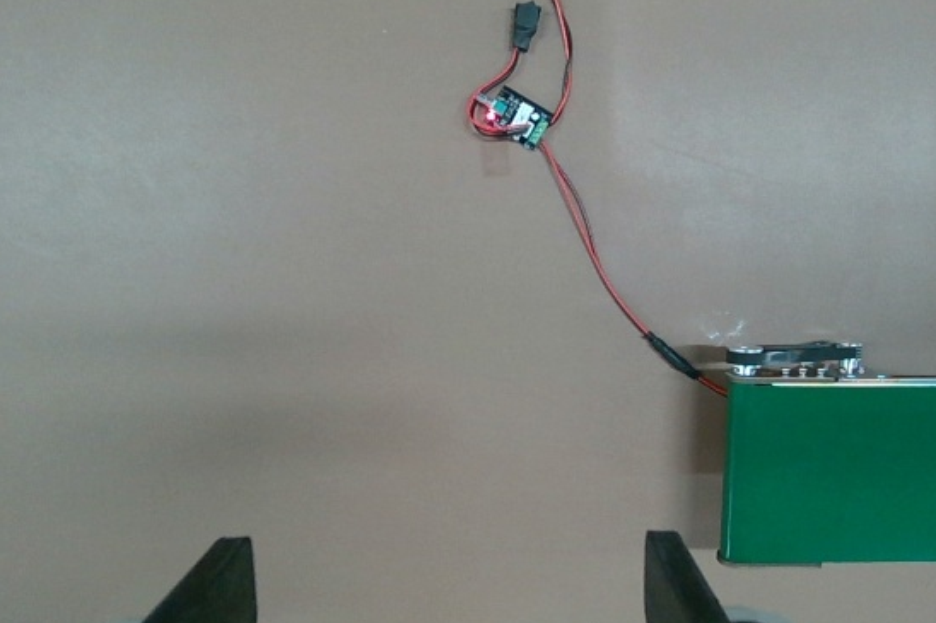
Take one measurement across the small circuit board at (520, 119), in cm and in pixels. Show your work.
Real size ≈ 5.0 cm
Opposite edges: (492, 101), (543, 133)
Apparent size = √((543 − 492)² + (133 − 101)²) = 60 px
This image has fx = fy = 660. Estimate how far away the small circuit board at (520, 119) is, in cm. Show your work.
Depth = focal length × real size / apparent size = 660 × 5.0 / 60 = 55.0 cm
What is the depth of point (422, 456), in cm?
59.2
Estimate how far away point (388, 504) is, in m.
0.60
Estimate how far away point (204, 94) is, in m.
0.56
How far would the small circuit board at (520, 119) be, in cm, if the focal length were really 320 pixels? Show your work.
Depth = focal length × real size / apparent size = 320 × 5.0 / 60 = 26.7 cm
